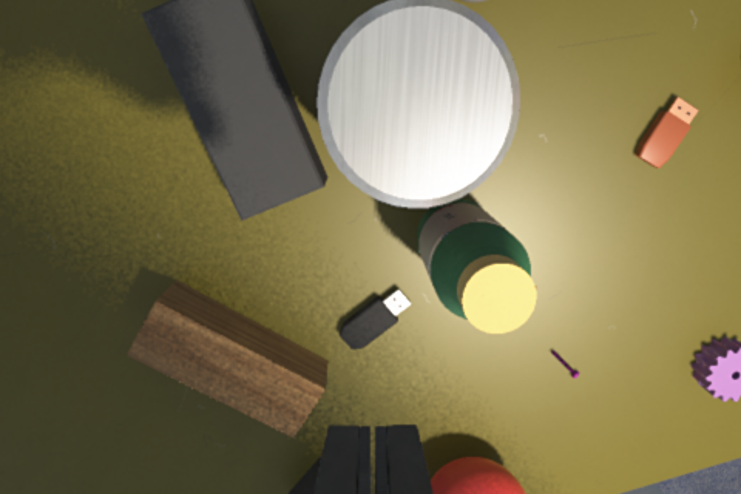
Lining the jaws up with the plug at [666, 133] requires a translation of 161 millimetres right and 59 millimetres up.
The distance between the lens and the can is 199 millimetres.
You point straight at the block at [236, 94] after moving 63 millimetres left and 78 millimetres up.
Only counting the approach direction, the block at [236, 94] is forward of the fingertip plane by 166 millimetres.
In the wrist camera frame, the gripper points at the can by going up.
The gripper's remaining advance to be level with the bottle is 108 millimetres.
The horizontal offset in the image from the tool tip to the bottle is 42 millimetres right.
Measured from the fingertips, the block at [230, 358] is 196 millimetres away.
